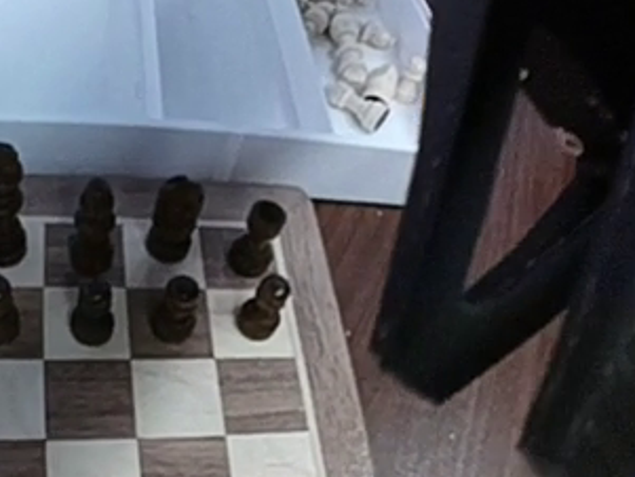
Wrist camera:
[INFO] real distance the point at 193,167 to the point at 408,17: 19.0 cm
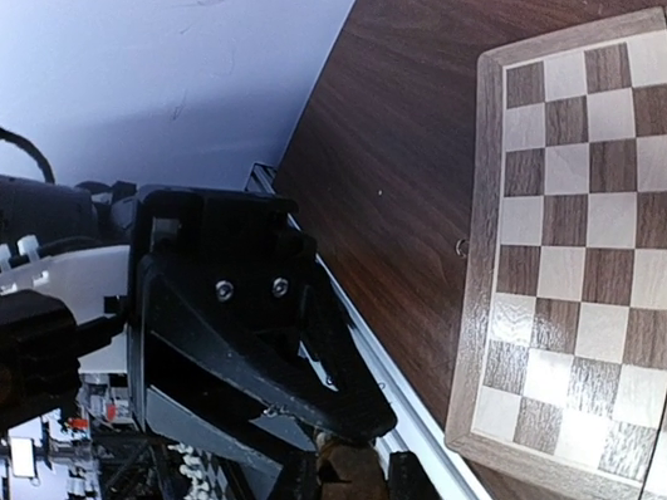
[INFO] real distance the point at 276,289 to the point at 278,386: 4.7 cm
